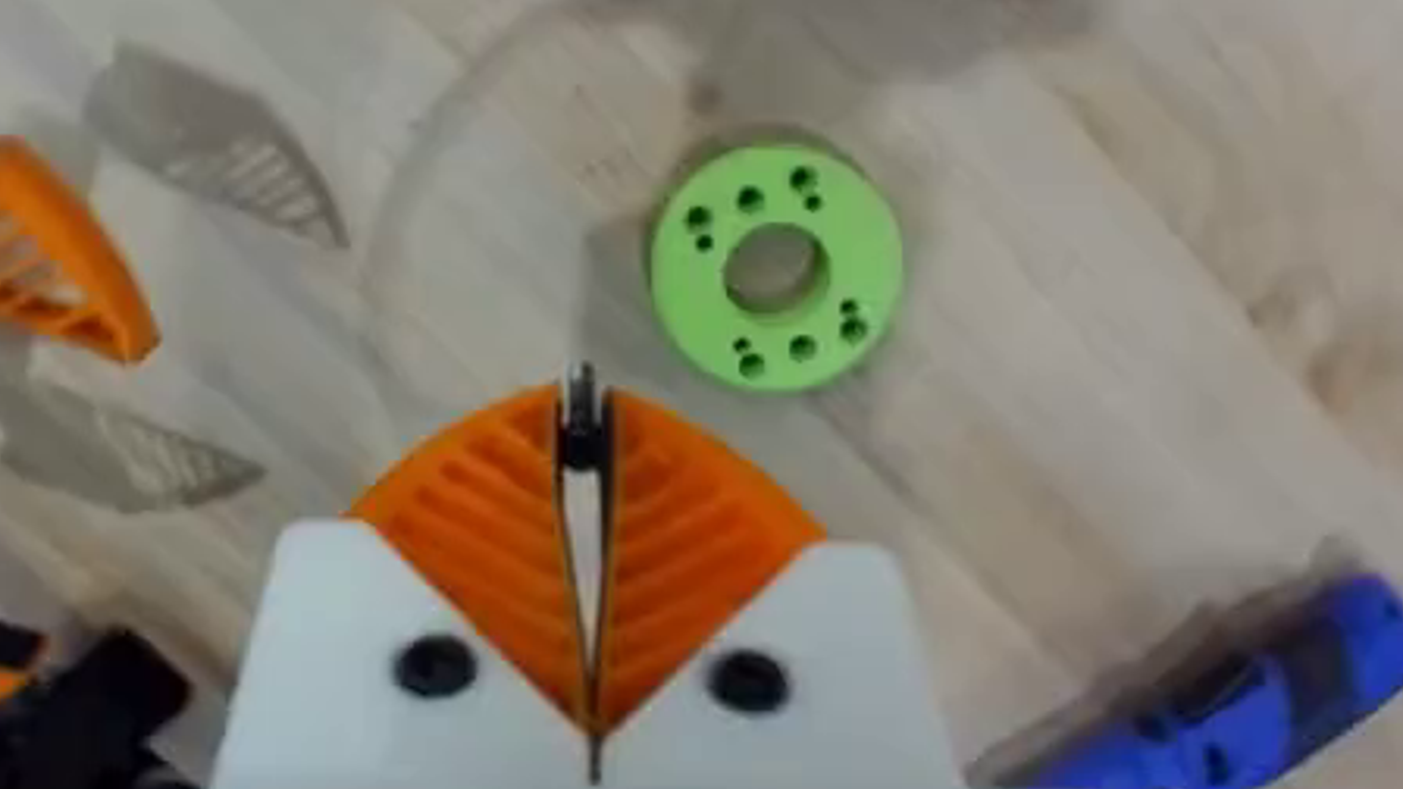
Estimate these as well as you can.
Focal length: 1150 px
Would you mind estimating how wide the green round disc at (775, 264) is?
Answer: About 88 mm.
Depth to the green round disc at (775, 264), please.
Answer: About 421 mm.
What's the camera's distance to the thin dark screw at (577, 424)?
Answer: About 190 mm.
